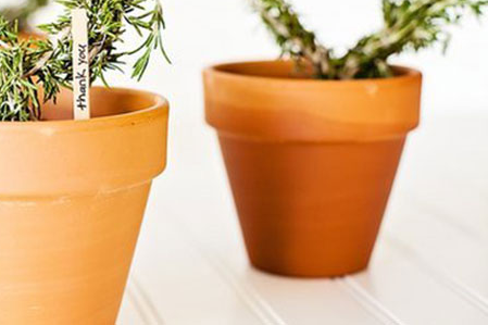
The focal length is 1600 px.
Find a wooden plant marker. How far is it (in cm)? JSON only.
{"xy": [80, 65], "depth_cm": 62.7}
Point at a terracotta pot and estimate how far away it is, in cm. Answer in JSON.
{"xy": [309, 161], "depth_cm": 73.3}
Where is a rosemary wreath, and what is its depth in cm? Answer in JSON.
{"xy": [400, 1], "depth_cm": 77.0}
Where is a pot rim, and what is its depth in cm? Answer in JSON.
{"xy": [36, 124], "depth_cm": 60.7}
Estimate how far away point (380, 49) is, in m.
0.759
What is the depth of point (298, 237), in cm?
74.8
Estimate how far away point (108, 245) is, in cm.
63.1
